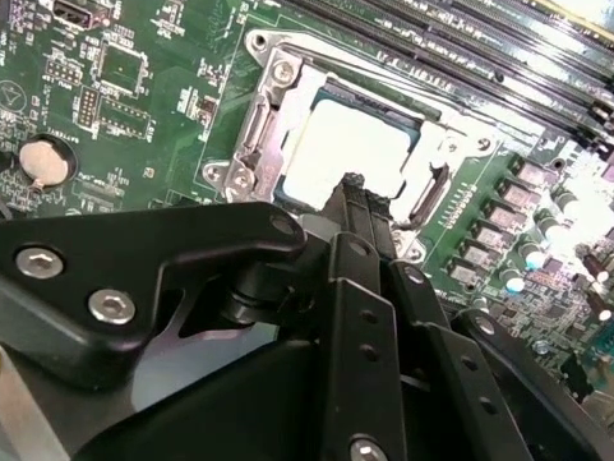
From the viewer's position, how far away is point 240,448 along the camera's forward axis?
2.52 inches

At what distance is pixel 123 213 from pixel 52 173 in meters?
0.144

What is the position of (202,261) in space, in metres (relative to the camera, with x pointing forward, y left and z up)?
(0.092, 0.019, -0.006)

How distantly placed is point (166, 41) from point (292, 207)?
79 millimetres

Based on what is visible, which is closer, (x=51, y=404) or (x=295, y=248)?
(x=51, y=404)

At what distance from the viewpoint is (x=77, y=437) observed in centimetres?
6.4

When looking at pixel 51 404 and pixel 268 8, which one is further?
pixel 268 8

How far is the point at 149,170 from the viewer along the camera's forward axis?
21.5 cm

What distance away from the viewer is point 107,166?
8.48 inches

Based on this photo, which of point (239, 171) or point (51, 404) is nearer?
point (51, 404)

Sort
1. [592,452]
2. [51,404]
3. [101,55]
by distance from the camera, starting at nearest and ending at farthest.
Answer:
[51,404] < [592,452] < [101,55]

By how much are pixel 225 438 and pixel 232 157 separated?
151 mm

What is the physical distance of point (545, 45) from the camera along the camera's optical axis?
0.177 meters

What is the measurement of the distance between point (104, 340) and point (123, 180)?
0.537 ft

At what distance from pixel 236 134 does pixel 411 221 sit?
0.263 ft

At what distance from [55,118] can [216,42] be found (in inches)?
2.94

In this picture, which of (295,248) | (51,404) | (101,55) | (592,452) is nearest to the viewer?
(51,404)

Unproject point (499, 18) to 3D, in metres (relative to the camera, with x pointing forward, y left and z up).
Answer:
(0.174, -0.066, 0.073)

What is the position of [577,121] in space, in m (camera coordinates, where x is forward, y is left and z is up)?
(0.188, -0.101, 0.041)

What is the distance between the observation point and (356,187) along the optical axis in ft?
0.517

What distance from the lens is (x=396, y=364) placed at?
8.2 centimetres

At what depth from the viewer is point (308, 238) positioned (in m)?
0.122

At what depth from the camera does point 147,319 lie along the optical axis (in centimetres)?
7.3
